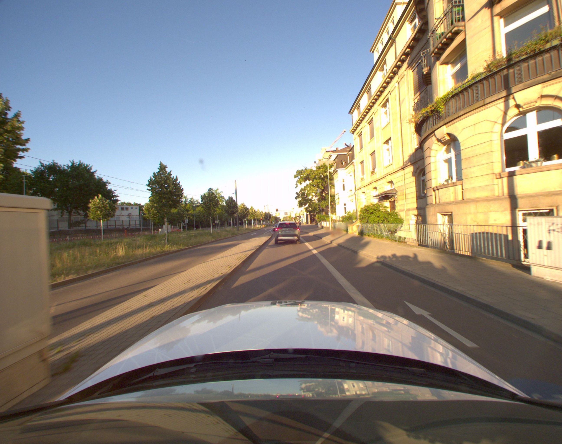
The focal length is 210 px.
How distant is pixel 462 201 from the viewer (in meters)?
8.62

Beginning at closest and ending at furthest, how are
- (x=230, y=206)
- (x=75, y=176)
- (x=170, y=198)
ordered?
(x=170, y=198)
(x=230, y=206)
(x=75, y=176)

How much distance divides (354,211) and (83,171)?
54.9 meters

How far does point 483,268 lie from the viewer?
5.65 metres

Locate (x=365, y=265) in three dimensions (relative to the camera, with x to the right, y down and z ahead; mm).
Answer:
(2849, 1535, 7403)

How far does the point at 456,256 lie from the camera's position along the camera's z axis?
23.9 ft

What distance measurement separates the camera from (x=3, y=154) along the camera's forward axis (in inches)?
249

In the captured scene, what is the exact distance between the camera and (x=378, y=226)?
17.1m

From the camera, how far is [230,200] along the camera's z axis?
35.7 metres

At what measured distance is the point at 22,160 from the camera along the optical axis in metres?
7.05

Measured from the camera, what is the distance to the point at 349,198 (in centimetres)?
3319

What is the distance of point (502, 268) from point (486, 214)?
10.8ft

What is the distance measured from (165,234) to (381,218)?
646 inches

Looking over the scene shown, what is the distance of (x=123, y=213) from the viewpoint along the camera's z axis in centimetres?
5972

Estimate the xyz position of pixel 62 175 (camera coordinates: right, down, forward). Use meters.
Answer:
(-43.48, -8.64, 41.04)

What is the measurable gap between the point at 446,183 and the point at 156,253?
582 inches

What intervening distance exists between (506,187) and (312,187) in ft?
113

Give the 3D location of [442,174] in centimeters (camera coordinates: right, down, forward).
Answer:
(762, -221, 1019)

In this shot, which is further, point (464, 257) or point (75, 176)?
point (75, 176)

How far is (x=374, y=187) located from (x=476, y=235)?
1607 centimetres

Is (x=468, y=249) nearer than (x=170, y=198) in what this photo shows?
Yes

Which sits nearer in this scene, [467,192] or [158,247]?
[467,192]

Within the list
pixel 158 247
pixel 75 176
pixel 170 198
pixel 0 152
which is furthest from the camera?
pixel 75 176
